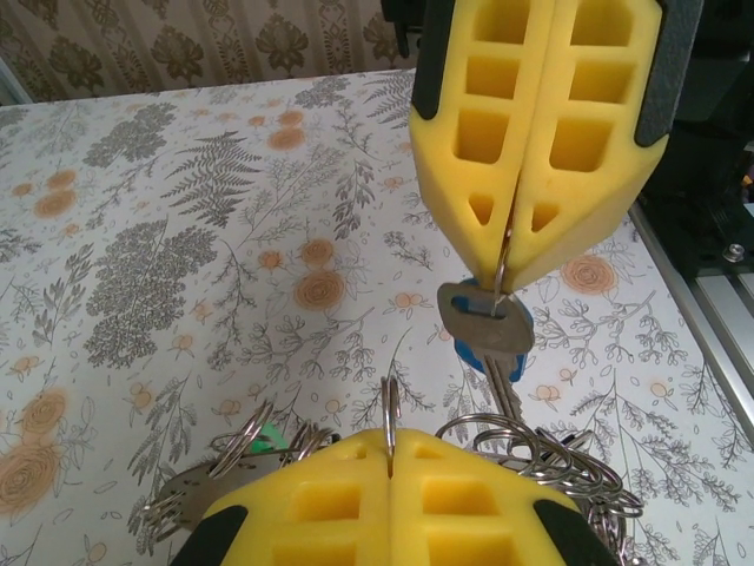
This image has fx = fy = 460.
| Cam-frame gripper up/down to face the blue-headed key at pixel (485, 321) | Up |
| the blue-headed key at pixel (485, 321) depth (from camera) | 0.106 m |
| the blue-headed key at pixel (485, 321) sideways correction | Right 0.022 m |
